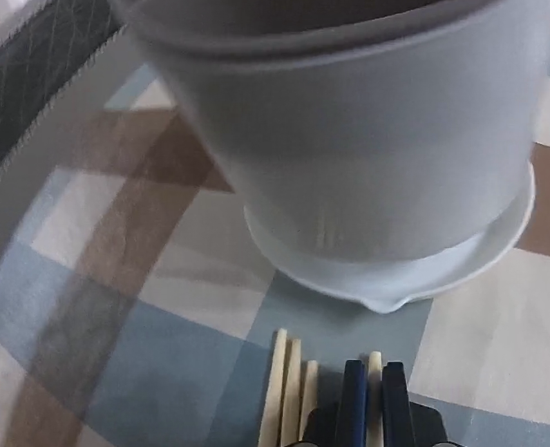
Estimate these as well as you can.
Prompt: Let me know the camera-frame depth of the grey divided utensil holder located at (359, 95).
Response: approximately 6.2 cm

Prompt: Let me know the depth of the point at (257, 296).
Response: approximately 15.5 cm

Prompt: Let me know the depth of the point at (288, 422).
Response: approximately 11.9 cm

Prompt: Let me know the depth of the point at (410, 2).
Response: approximately 6.4 cm

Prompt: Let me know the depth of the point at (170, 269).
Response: approximately 17.9 cm

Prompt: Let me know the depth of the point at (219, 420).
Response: approximately 13.0 cm

